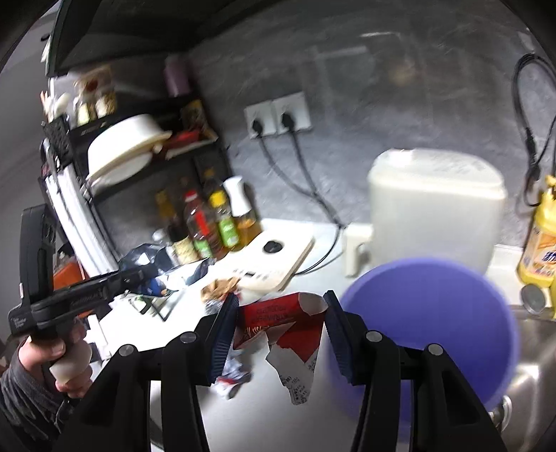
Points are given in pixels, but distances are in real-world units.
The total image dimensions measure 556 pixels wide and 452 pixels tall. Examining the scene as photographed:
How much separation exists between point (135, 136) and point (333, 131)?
415 mm

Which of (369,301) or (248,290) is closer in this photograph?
(369,301)

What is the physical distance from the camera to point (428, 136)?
323mm

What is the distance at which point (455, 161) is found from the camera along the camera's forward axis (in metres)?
0.225

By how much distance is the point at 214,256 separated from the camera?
2.039ft

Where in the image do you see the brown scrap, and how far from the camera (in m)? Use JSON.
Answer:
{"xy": [219, 286], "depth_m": 0.470}

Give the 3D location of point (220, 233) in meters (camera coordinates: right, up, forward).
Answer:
(-0.171, -0.022, 0.631)

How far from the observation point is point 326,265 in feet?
1.639

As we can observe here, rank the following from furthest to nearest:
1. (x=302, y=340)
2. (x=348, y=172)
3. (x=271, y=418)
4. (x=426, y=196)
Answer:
(x=348, y=172) > (x=271, y=418) > (x=426, y=196) > (x=302, y=340)

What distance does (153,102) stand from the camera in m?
0.429

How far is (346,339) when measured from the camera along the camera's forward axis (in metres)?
0.079

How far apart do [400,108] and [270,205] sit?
44.1 cm

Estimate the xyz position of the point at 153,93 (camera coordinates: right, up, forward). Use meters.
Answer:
(-0.401, 0.434, 0.521)

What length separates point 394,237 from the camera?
0.242 m

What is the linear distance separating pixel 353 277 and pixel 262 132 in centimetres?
41.1

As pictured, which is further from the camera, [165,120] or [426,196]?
[165,120]

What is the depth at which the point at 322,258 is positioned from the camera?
1.691 feet

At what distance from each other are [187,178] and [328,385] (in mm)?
648
